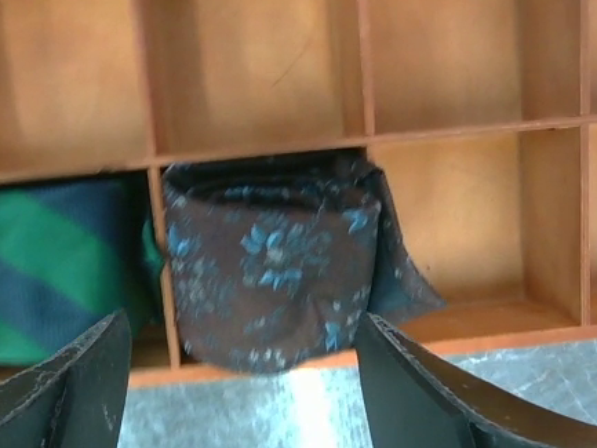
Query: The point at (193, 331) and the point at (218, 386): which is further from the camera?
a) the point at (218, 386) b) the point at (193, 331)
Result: a)
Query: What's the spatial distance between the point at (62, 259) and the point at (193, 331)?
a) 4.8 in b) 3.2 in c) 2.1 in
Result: c)
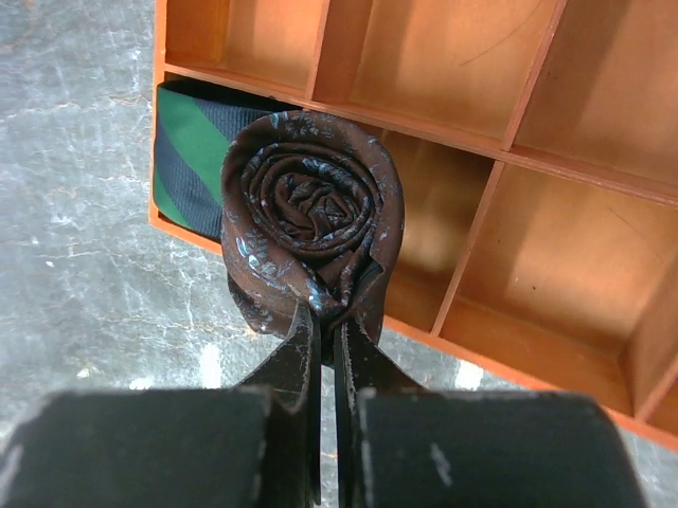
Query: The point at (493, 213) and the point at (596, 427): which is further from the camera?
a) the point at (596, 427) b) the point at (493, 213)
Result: b)
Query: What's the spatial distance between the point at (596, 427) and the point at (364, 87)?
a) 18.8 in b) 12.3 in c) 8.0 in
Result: c)
